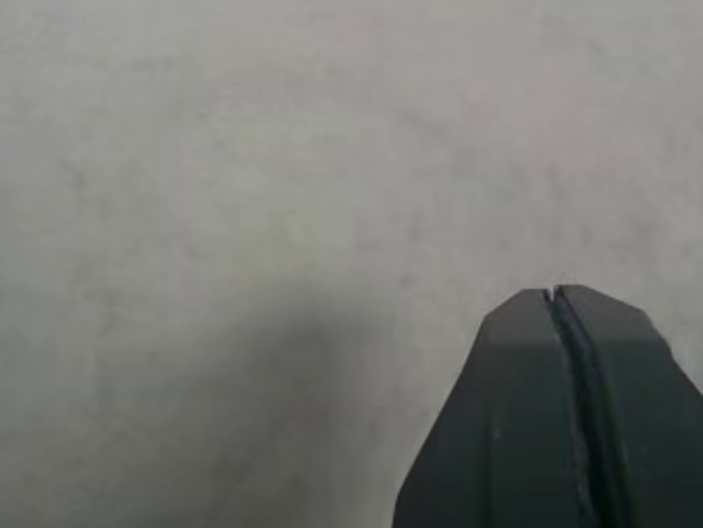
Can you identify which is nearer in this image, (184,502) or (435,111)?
(184,502)

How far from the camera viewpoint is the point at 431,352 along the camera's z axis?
14.9cm

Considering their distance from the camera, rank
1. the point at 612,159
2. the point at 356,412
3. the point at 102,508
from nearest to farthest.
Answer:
1. the point at 102,508
2. the point at 356,412
3. the point at 612,159

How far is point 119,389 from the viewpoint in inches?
4.90

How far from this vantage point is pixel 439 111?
18.2 centimetres

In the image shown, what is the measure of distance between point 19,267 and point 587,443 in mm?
93

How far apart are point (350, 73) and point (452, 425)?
0.389 feet

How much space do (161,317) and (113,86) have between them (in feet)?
0.149

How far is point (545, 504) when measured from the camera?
62mm

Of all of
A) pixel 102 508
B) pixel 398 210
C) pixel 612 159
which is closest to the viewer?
pixel 102 508

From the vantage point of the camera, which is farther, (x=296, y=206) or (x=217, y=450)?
(x=296, y=206)

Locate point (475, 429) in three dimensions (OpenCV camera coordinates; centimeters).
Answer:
(1.1, 1.4, 7.0)

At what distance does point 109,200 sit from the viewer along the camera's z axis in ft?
0.457

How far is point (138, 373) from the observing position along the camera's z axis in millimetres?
127

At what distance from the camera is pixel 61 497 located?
114 millimetres

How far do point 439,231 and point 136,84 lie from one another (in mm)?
63

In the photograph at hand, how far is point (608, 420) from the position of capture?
6.6cm

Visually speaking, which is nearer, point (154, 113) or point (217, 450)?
point (217, 450)

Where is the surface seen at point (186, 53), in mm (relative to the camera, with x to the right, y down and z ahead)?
(-31, -41, 161)

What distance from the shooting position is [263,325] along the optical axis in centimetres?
13.9

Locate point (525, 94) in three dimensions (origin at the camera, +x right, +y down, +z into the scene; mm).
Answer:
(43, -42, 198)

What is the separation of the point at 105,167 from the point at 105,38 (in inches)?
1.13

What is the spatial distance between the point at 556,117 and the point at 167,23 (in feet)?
0.309
